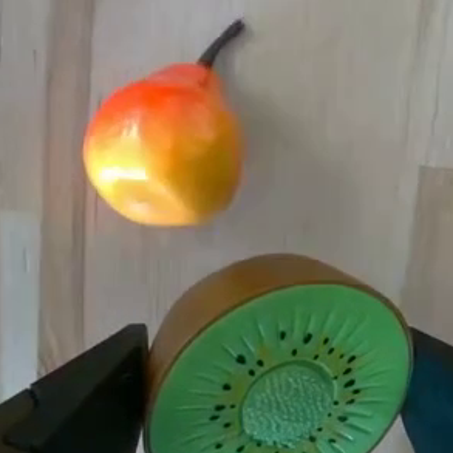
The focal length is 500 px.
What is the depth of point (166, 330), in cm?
8.6
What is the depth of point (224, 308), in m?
0.078
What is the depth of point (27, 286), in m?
0.119
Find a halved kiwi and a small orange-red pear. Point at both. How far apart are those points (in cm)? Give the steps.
Halved kiwi: at (277, 381), depth ≈ 8.4 cm
Small orange-red pear: at (163, 143), depth ≈ 9.3 cm
Gap across the image ≈ 4.7 cm
Depth gap = 9.3 − 8.4 = 0.9 cm
Straight-line distance = √(gap across the image² + depth gap²) = √(4.7² + 0.9²) = 4.8 cm
